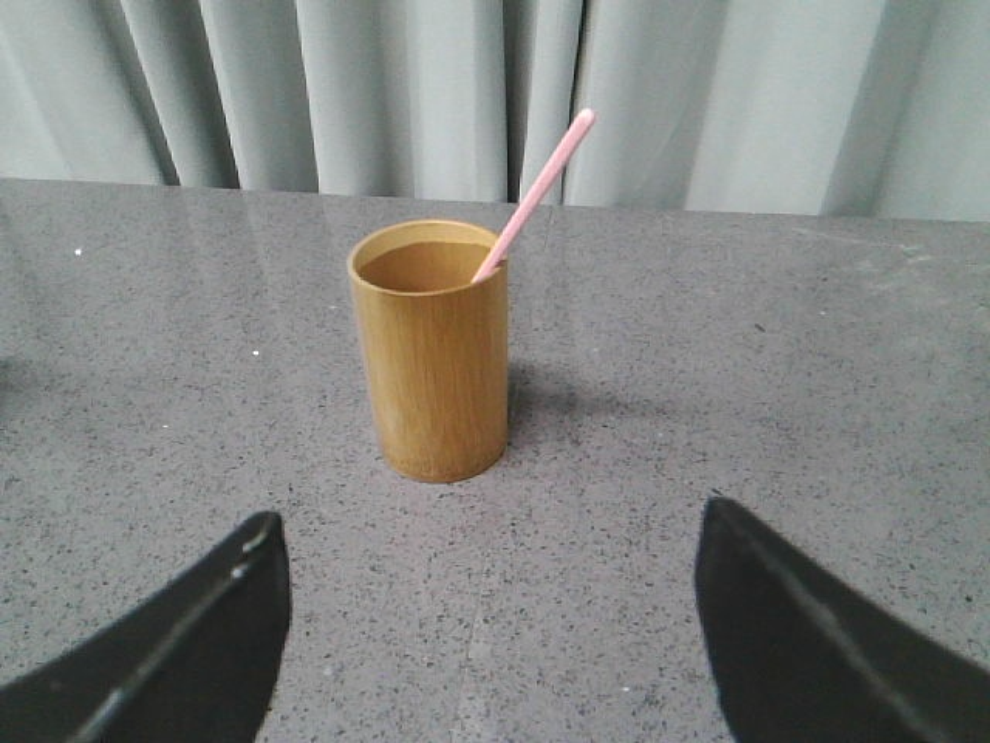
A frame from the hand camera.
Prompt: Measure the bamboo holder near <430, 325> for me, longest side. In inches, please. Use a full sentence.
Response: Based on the photo, the length of the bamboo holder near <430, 325> is estimated at 5.8 in.

